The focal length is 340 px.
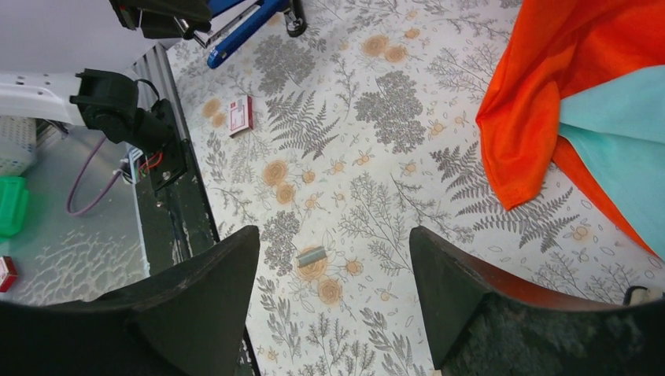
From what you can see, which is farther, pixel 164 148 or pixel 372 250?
pixel 164 148

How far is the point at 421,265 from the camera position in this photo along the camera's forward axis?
0.130 metres

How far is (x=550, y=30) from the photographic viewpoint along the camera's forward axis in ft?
0.974

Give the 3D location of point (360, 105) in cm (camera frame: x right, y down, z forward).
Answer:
(3.9, -11.4, 46.9)

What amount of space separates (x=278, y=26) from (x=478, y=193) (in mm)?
467

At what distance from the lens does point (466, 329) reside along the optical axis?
8.6cm

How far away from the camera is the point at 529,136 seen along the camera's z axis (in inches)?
13.22

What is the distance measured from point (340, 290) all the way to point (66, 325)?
350 millimetres

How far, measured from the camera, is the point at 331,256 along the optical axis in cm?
40.0

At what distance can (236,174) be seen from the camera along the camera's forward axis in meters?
0.515

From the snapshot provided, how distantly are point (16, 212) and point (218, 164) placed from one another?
50.5 cm

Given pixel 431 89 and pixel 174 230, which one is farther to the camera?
pixel 174 230

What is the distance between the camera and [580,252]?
30.2 cm

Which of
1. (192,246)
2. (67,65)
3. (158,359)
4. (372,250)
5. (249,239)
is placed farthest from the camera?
(67,65)

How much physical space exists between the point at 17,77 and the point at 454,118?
579 millimetres

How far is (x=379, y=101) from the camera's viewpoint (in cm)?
45.9

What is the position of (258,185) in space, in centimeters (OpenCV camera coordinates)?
(-10.6, -0.4, 48.8)

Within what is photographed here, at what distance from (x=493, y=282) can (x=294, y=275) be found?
348mm

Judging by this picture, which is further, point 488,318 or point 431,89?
point 431,89

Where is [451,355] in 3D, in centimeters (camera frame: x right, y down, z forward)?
(3.4, 4.9, 9.7)

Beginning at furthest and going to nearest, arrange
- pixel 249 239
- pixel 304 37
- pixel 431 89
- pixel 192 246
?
1. pixel 304 37
2. pixel 192 246
3. pixel 431 89
4. pixel 249 239

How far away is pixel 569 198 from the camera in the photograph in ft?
1.058

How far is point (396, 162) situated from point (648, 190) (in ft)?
0.766
